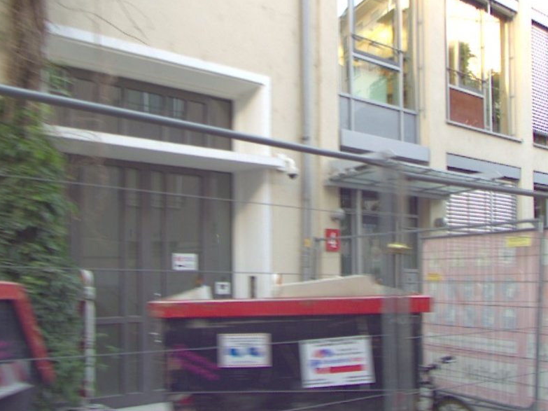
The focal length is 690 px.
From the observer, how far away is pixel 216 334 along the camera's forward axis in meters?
4.49

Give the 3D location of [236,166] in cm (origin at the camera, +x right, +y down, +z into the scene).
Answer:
(-50, -48, 926)

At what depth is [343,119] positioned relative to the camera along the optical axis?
34.6ft

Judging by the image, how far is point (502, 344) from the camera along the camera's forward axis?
24.3ft

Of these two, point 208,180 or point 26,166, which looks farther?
point 208,180

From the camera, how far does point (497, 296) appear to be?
24.6ft

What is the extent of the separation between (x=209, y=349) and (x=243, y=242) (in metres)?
4.83

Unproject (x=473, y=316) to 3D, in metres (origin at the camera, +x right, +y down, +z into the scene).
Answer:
(2.21, 1.20, 7.82)

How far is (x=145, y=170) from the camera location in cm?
843

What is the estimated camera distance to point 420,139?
11812 millimetres

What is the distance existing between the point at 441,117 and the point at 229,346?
28.1ft

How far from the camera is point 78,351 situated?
256 inches

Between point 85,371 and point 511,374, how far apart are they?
4.48 m

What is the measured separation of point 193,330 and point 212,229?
466 centimetres

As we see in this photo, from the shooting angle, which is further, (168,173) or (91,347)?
(168,173)

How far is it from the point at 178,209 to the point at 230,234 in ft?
47.4

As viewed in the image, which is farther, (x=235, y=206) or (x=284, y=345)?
(x=235, y=206)

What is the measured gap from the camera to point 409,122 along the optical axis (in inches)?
460

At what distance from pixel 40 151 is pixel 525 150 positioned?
10.5 metres

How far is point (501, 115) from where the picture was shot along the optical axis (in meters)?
14.3

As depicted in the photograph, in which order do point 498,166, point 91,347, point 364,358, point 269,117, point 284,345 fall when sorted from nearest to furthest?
point 284,345 → point 91,347 → point 269,117 → point 364,358 → point 498,166

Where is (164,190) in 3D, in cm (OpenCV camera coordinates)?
(-136, -17, 855)

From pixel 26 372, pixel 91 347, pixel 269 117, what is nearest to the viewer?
pixel 26 372
